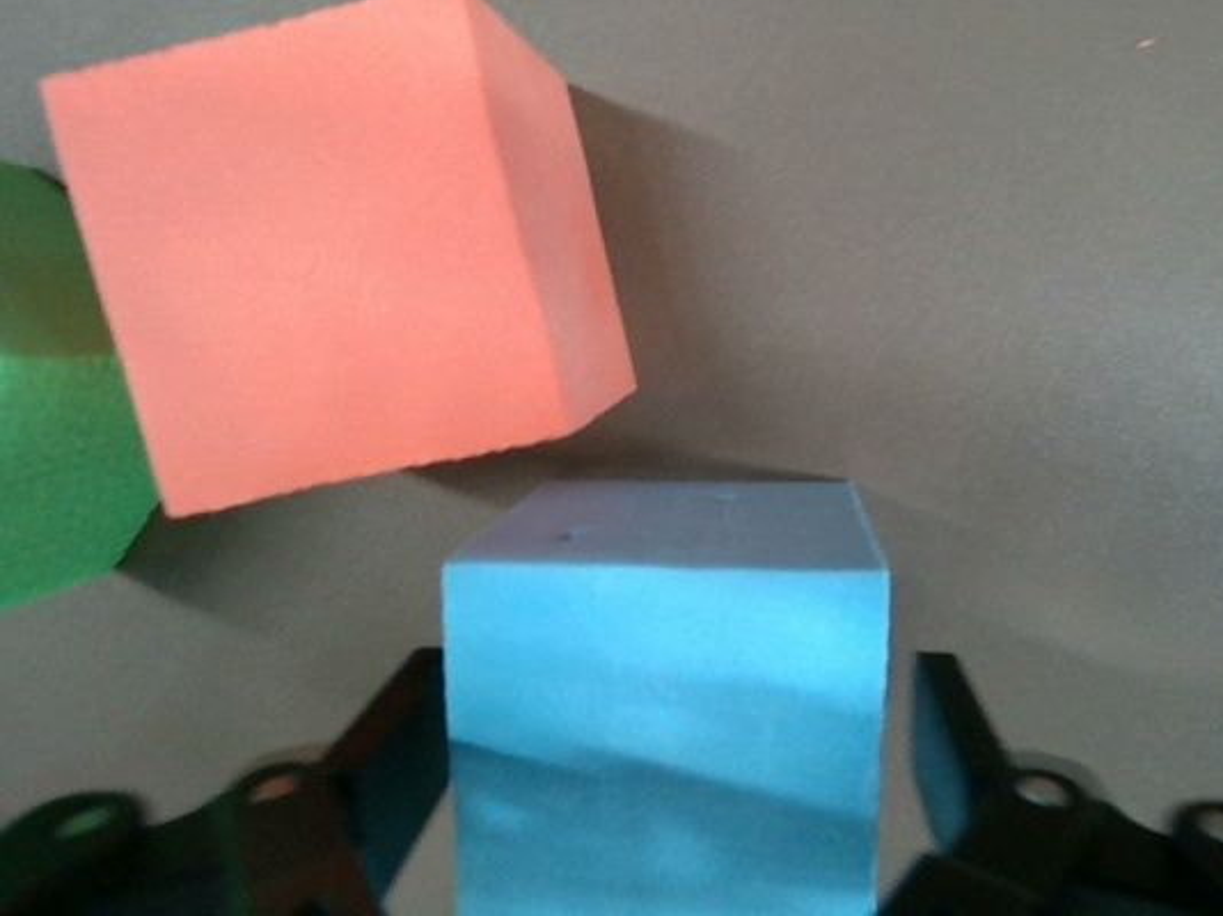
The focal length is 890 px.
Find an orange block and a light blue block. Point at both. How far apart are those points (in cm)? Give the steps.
Orange block: at (337, 211), depth ≈ 11.7 cm
Light blue block: at (665, 646), depth ≈ 11.8 cm
Gap in the image plane ≈ 7.2 cm
Depth gap = 11.8 - 11.7 = 0.1 cm
Total distance = √(gap in the image plane² + depth gap²) = √(7.2² + 0.1²) = 7.2 cm
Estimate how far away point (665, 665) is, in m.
0.118
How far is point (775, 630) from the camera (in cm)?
11.7
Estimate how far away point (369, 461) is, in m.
0.121
